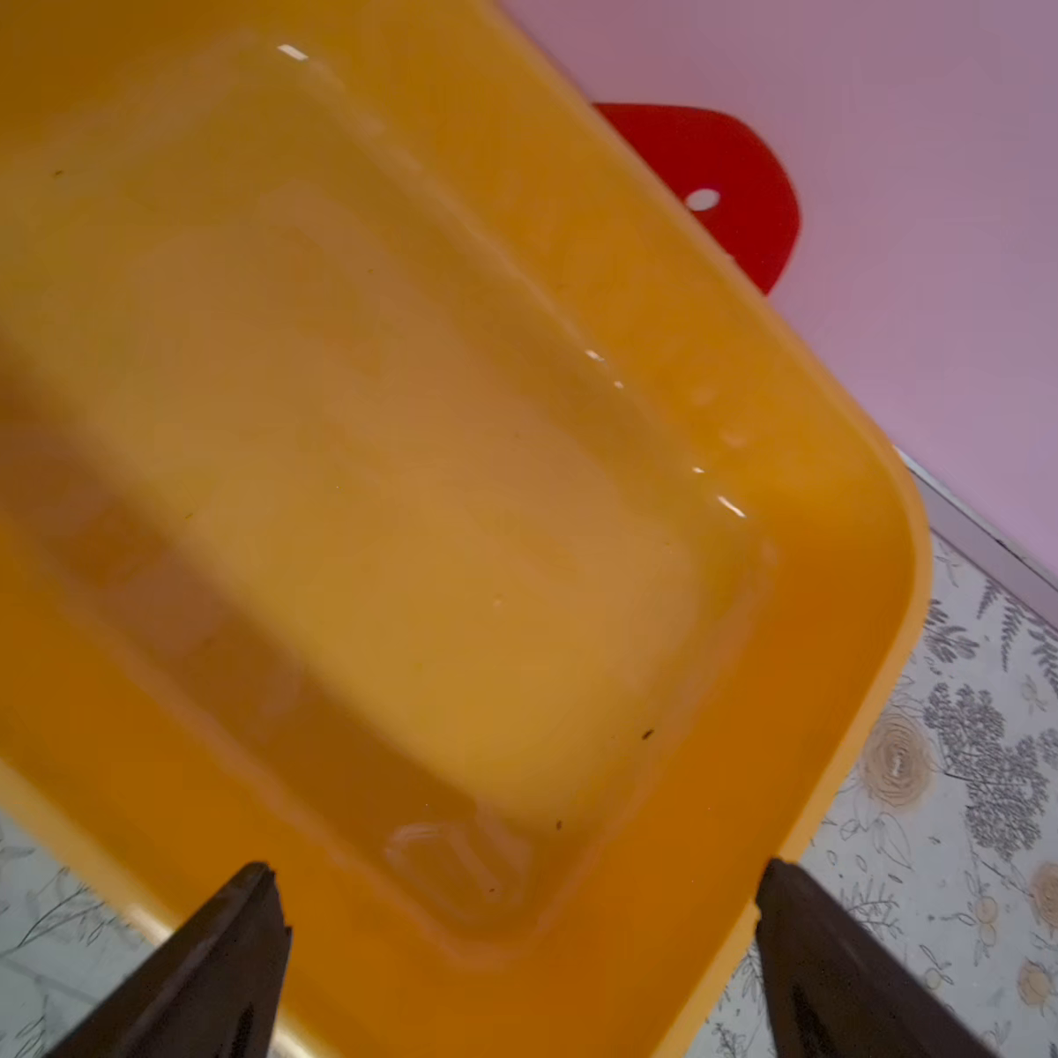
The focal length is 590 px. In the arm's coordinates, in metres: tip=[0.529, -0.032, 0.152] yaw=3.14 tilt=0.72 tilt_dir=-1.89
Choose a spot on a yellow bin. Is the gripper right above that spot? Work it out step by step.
Yellow bin: at (276, 446)
Spot straight below the gripper: (435, 765)
Error right in the picture ≈ -0.063 m
Error up in the picture ≈ 0.110 m
Picture right, in the arm's axes = (cos(yaw), sin(yaw)) = (cos(3.14), sin(3.14)) = (-1.000, 0.002)
Picture up, in the arm's axes = (-sin(yaw), cos(yaw)) = (-0.002, -1.000)
Move = error right × picture right + error up × picture up = -0.063 × (-1.000, 0.002) + 0.110 × (-0.002, -1.000) = (0.063, -0.110) m
Target = tip + move = (0.529, -0.032) + (0.063, -0.110) = (0.592, -0.142) m
Distance to move = √(0.063² + (-0.110)²) = 0.127 m
Lined up (within 0.02 m)? 0.127 ≥ 0.02, so no
